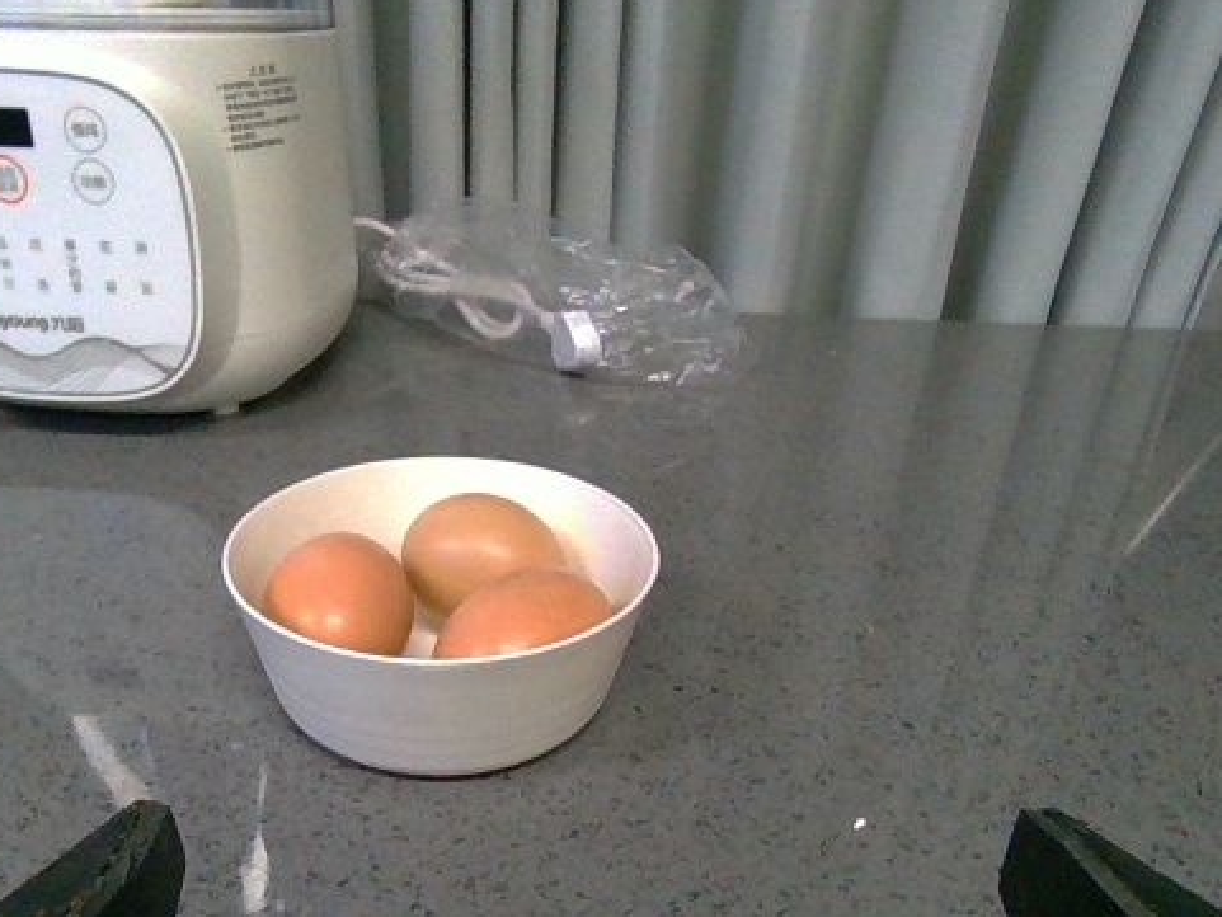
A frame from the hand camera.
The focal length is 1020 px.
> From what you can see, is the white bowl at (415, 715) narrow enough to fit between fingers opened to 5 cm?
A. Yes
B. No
B. No
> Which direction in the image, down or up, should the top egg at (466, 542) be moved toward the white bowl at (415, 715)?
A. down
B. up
A. down
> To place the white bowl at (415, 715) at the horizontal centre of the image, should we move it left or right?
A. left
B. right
B. right
